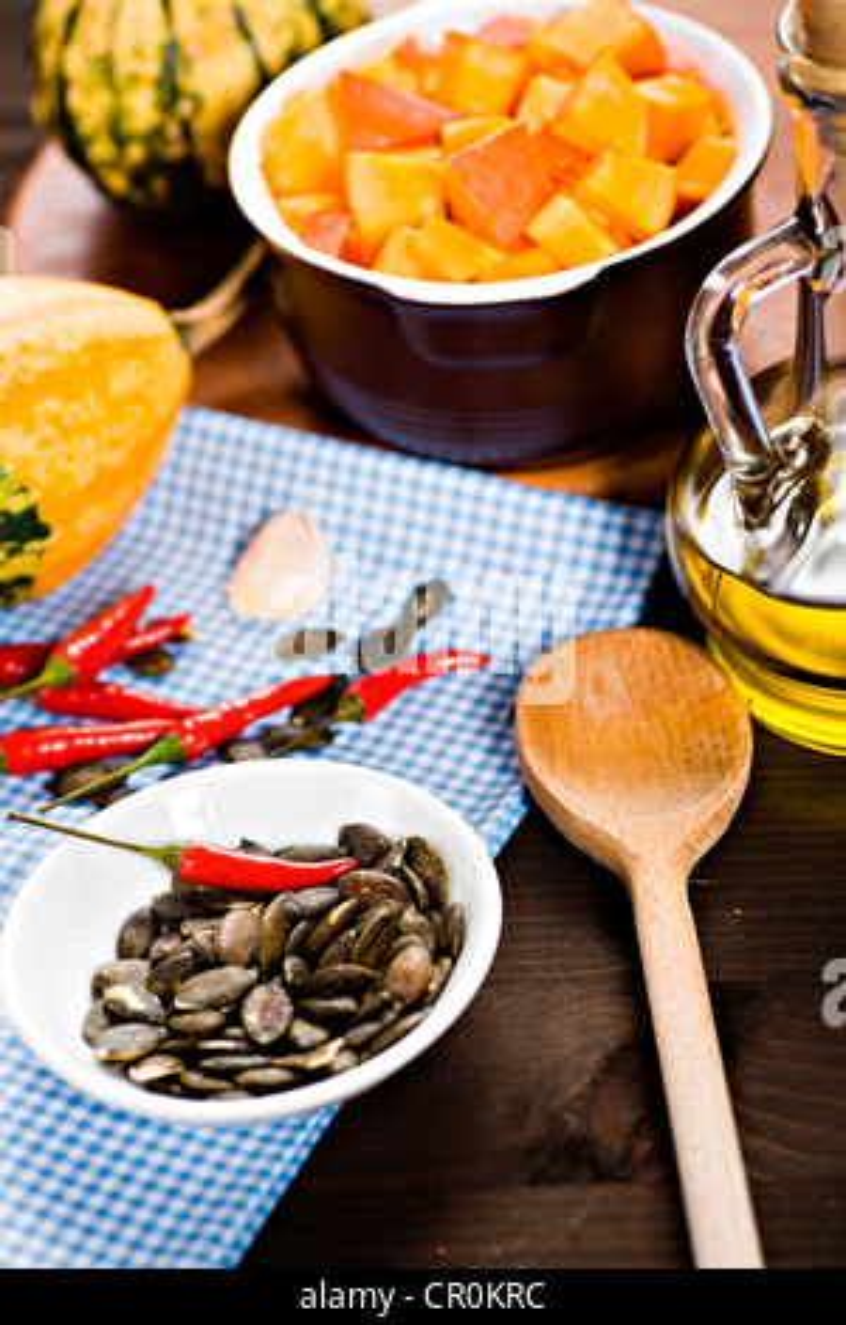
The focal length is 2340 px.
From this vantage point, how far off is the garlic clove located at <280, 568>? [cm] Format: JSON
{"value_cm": 69.3}
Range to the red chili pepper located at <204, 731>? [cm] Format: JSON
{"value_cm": 63.6}
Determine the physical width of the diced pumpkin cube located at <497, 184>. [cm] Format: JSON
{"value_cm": 3.3}
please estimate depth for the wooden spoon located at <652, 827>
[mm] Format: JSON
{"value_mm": 581}
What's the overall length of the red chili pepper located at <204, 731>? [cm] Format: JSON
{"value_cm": 8.6}
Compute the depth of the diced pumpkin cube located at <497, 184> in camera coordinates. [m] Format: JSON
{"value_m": 0.642}
